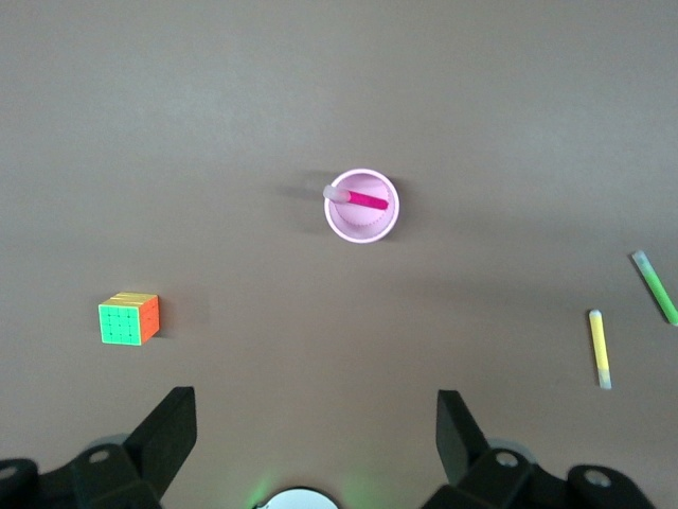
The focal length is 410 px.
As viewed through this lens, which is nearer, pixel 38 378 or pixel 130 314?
pixel 130 314

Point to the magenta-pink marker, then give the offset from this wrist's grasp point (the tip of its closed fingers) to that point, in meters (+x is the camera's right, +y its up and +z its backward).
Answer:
(359, 197), offset (0.033, 0.141, -0.366)

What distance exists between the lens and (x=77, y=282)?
641mm

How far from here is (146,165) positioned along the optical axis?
0.594 meters

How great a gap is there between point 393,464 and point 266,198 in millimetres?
489

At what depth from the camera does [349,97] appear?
561 millimetres

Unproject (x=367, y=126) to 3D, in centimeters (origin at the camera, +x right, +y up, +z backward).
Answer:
(3.5, 18.3, -56.9)

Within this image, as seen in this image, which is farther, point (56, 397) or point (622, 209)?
point (56, 397)

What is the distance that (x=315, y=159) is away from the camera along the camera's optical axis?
22.93 inches

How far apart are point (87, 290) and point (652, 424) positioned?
928 mm

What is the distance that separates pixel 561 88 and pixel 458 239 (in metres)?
0.241

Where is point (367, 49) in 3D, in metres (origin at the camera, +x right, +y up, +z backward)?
(0.034, 0.280, -0.545)

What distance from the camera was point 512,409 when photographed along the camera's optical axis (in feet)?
2.169

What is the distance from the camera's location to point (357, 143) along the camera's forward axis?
575 millimetres

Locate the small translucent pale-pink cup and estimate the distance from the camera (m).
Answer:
(361,225), 0.595 m

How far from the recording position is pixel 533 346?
634 mm

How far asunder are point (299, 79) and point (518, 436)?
0.651 m

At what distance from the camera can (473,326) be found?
0.630m

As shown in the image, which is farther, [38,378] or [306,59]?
[38,378]
